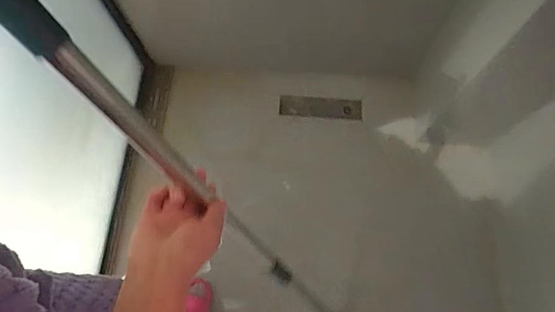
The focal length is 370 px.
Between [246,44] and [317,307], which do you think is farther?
[246,44]

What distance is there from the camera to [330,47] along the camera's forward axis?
1384 mm

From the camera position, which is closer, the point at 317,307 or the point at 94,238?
the point at 94,238

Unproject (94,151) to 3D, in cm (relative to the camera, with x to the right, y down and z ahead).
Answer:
(-51.8, -1.2, 105.5)

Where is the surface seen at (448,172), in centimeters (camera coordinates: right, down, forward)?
(59.2, 5.6, 129.6)

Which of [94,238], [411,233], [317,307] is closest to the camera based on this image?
[94,238]

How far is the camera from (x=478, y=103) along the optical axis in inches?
46.95

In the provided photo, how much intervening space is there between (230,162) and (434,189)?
741mm

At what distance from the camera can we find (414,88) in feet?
4.339

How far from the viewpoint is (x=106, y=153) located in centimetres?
118.4

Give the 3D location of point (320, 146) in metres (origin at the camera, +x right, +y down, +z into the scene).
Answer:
(0.160, -0.036, 1.377)

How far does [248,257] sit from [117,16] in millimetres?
879

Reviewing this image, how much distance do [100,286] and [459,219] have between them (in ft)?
3.595

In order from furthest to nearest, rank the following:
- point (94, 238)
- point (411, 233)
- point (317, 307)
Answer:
point (411, 233) → point (317, 307) → point (94, 238)

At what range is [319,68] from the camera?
4.714 ft

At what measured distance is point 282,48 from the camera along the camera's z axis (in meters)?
1.404

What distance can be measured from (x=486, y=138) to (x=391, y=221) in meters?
0.424

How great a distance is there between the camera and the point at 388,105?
55.14 inches

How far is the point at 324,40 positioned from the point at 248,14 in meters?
0.291

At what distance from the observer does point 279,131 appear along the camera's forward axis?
4.637 ft

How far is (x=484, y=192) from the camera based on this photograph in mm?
1212

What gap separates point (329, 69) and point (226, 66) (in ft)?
1.296

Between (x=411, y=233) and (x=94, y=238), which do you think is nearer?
(x=94, y=238)
